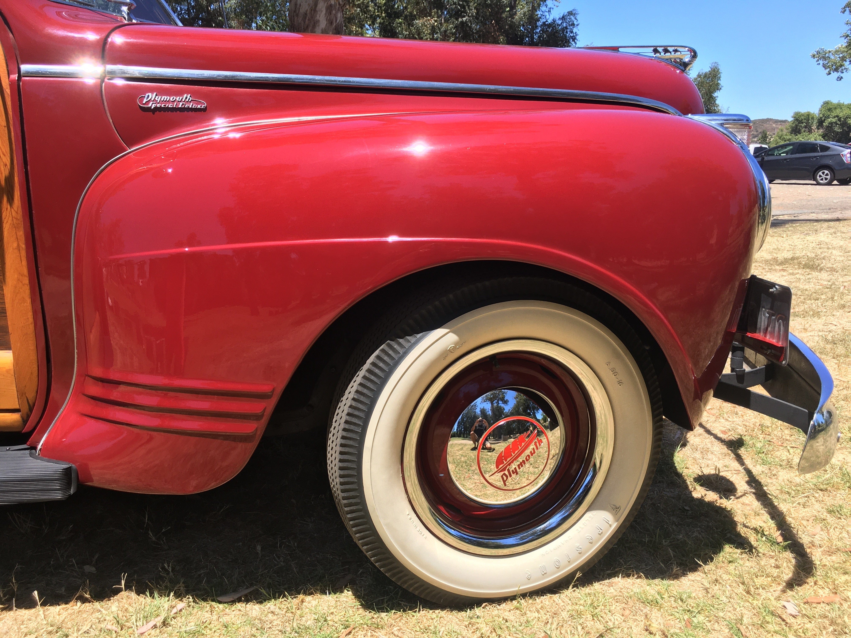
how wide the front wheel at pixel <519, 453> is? 0.74 m
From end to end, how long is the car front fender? 1.43 m
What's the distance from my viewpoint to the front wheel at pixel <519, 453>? 1.85 m
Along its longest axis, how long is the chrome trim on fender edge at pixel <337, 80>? 1.50 m
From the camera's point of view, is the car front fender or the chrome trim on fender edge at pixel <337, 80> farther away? the chrome trim on fender edge
